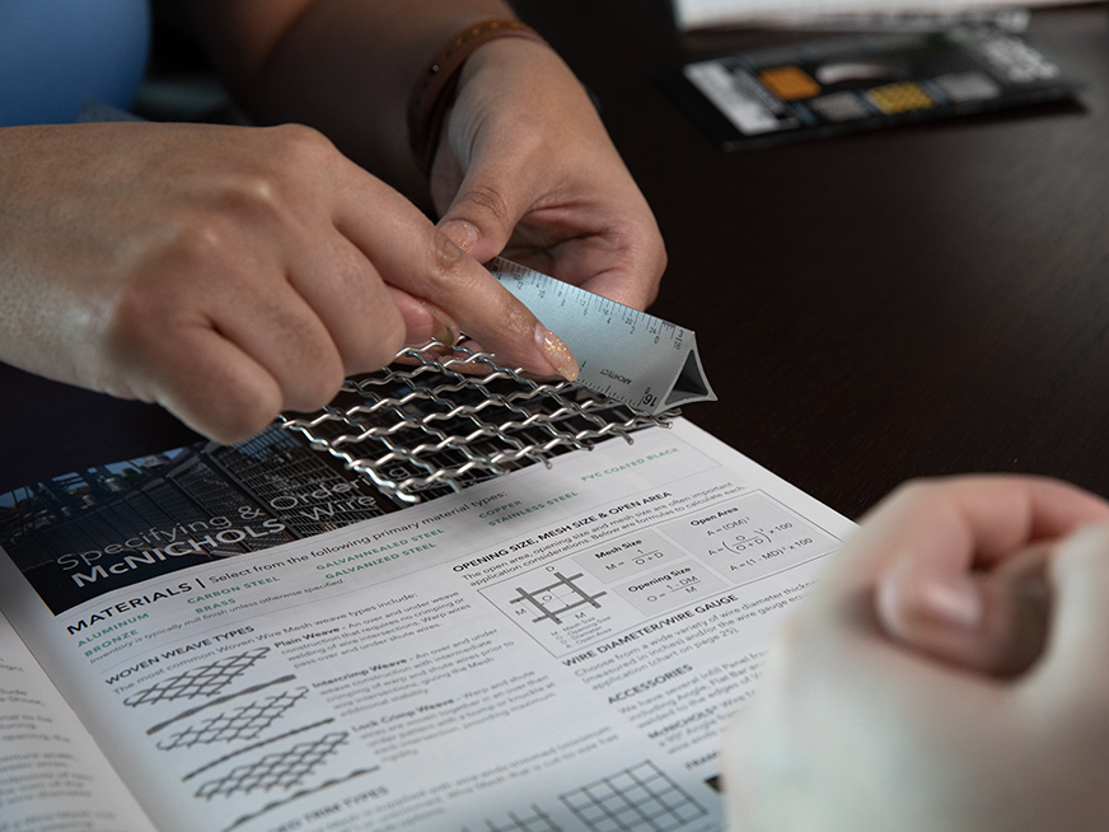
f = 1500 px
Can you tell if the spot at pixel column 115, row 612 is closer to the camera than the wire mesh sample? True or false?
true
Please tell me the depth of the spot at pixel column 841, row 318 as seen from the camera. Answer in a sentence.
In camera coordinates, the spot at pixel column 841, row 318 has a depth of 524 mm.
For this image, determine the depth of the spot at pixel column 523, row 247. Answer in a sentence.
From the viewpoint of this photo, the spot at pixel column 523, row 247 is 547 mm away.
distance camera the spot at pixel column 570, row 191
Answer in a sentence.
Relative to the camera, the spot at pixel column 570, row 191 sits at a depth of 521 mm.
